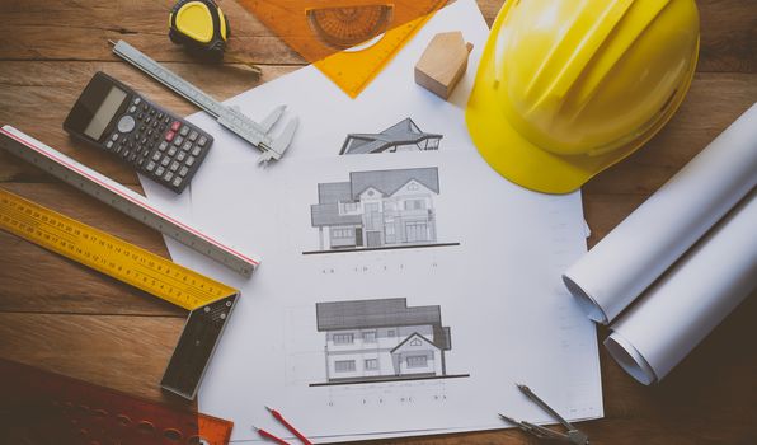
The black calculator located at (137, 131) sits 951 mm from the camera.
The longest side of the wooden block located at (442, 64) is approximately 71 mm.
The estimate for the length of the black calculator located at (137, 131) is 149 mm.
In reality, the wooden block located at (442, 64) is 48 mm wide.
